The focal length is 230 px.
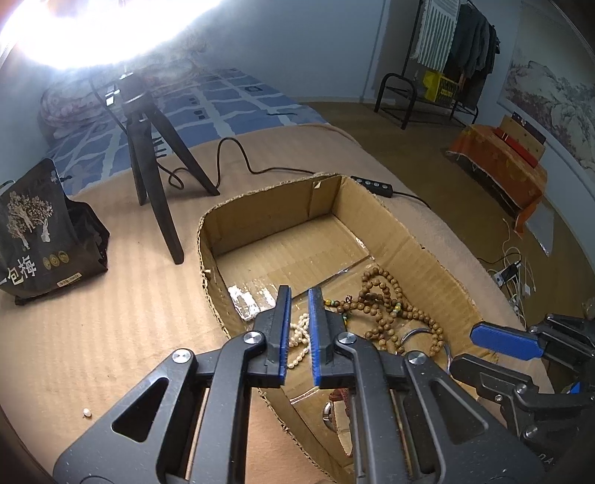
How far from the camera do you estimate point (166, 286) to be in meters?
0.205

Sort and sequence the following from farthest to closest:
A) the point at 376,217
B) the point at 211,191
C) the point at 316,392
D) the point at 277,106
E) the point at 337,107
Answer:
the point at 337,107
the point at 277,106
the point at 211,191
the point at 376,217
the point at 316,392

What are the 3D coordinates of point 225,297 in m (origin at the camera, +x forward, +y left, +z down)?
(0.180, 0.061, 0.052)

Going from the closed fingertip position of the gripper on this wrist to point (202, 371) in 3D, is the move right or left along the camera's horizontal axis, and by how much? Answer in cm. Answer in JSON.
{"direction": "left", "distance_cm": 3.2}

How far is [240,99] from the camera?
0.623 m

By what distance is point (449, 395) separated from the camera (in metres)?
0.045

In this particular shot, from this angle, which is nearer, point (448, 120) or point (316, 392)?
point (316, 392)

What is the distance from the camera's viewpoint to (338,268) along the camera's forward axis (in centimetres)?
23.2

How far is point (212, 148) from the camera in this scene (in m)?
0.377

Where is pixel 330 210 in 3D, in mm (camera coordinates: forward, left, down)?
(282, -40, -30)

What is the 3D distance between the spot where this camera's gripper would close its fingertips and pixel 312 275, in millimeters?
95

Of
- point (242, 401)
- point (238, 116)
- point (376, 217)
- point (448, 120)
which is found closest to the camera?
point (242, 401)

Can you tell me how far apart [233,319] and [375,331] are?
12.1 centimetres

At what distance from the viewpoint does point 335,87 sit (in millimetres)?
1551

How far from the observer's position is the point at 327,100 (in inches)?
63.61

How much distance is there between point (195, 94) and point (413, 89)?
139.7cm

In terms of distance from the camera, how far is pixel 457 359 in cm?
9.1

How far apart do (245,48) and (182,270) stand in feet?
4.761

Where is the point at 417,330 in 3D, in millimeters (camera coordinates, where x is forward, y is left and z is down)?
(189, -116, 93)

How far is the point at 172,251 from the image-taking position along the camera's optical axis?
0.730ft

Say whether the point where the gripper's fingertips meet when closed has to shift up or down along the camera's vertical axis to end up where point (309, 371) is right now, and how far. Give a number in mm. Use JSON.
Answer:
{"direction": "down", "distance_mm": 78}

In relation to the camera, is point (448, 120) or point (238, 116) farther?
point (448, 120)

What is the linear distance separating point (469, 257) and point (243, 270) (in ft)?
1.043

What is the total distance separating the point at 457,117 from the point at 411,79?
115.0 centimetres

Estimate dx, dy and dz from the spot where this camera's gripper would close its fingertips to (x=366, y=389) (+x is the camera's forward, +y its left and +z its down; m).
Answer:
(-0.078, -0.020, 0.009)

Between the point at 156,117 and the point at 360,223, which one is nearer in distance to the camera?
the point at 156,117

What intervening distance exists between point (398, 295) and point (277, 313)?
6.35 inches
